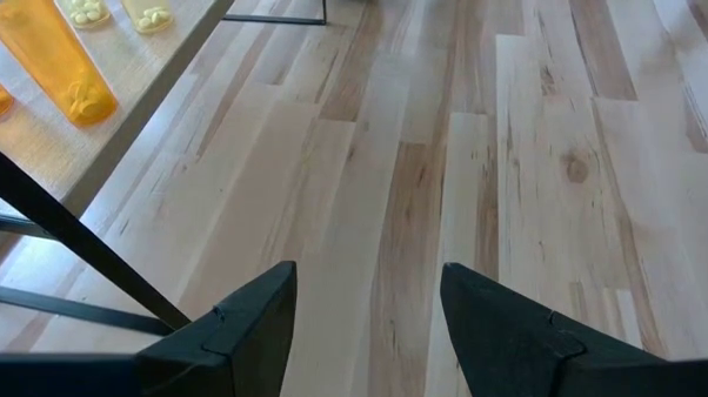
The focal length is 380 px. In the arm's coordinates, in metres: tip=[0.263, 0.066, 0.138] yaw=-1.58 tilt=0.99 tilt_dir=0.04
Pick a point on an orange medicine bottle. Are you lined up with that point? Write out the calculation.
Orange medicine bottle: at (26, 22)
Going straight down, the gripper lands at: (375, 395)
Gap right in the picture ≈ -0.127 m
Gap up in the picture ≈ 0.094 m
Picture right, in the arm's axes = (cos(yaw), sin(yaw)) = (cos(-1.58), sin(-1.58)) = (-0.009, -1.000)
Picture up, in the arm's axes = (-sin(yaw), cos(yaw)) = (1.000, -0.009)
Move = gap right · picture right + gap up · picture up = -0.127 · (-0.009, -1.000) + 0.094 · (1.000, -0.009) = (0.095, 0.126) m
Goal = tip + move = (0.263, 0.066) + (0.095, 0.126) = (0.358, 0.192) m
Distance to move = √(0.095² + 0.126²) = 0.158 m
Lined up (within 0.02 m)? 0.158 ≥ 0.02, so no
